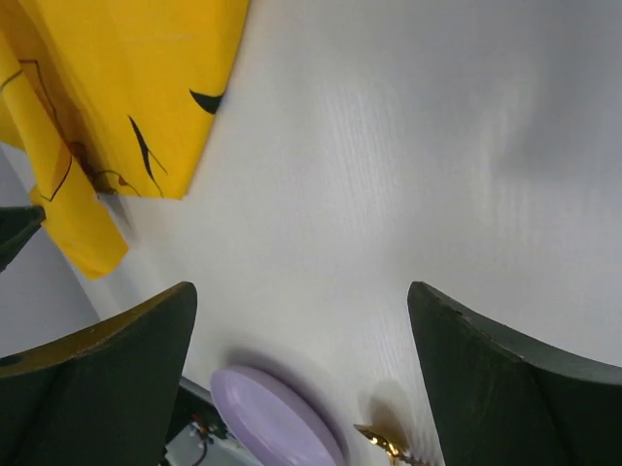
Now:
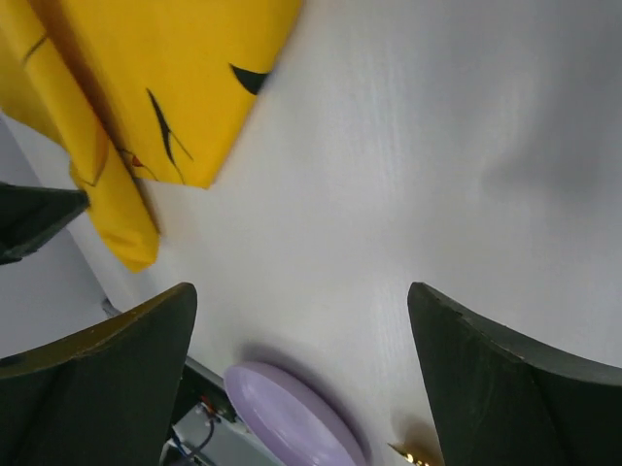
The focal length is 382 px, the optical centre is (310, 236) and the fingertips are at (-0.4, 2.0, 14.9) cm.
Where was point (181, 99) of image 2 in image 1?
[155, 122]
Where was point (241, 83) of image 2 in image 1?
[200, 105]
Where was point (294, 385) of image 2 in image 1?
[277, 387]
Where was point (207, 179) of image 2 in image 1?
[180, 191]
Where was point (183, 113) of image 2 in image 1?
[158, 134]
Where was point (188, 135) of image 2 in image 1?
[163, 154]
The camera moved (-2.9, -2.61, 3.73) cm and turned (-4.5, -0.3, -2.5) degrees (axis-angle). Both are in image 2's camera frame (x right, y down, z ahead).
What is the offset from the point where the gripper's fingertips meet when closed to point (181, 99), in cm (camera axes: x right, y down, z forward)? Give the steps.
Same point in image 1: (155, 122)
Lens distortion: small
Without the rotation = (155, 122) rotated by (4.5, 0.3, 2.5) degrees = (159, 82)
Disparity in x = 159 − 181 = -22 px
Pixels from centre = 159 − 310 = -151 px
Depth = (focal length × move right − pixels from centre × move ahead) ÷ disparity = (382 × (-2.9) − (-151) × 3.73) ÷ (-22) = (-1107.8 − (-563.23)) ÷ (-22) = -544.57 ÷ (-22) = 24.8 cm
Right of the camera = (x − centre x) × depth ÷ focal length = (181 − 310) × 24.8 ÷ 382 = -8.4 cm
Down from the camera = (y − centre y) × depth ÷ focal length = (99 − 236) × 24.8 ÷ 382 = -8.9 cm
From the fingertips = (right, down, depth) − fingertips = (-8.4, -8.9, 24.8) − (-0.4, 2.0, 14.9) = (-8.0, -10.9, 9.9) cm
Would the fingertips close on that exact spot? no
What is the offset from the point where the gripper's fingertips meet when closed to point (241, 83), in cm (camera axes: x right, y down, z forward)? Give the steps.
Same point in image 1: (200, 105)
Lens distortion: small
Without the rotation = (200, 105) rotated by (4.5, 0.3, 2.5) degrees = (205, 66)
Disparity in x = 205 − 241 = -36 px
Pixels from centre = 205 − 310 = -105 px
Depth = (focal length × move right − pixels from centre × move ahead) ÷ disparity = (382 × (-2.9) − (-105) × 3.73) ÷ (-36) = (-1107.8 − (-391.65)) ÷ (-36) = -716.15 ÷ (-36) = 19.9 cm
Right of the camera = (x − centre x) × depth ÷ focal length = (241 − 310) × 19.9 ÷ 382 = -3.6 cm
Down from the camera = (y − centre y) × depth ÷ focal length = (83 − 236) × 19.9 ÷ 382 = -8.0 cm
From the fingertips = (right, down, depth) − fingertips = (-3.6, -8.0, 19.9) − (-0.4, 2.0, 14.9) = (-3.2, -10.0, 5.0) cm
Would the fingertips close on that exact spot? no
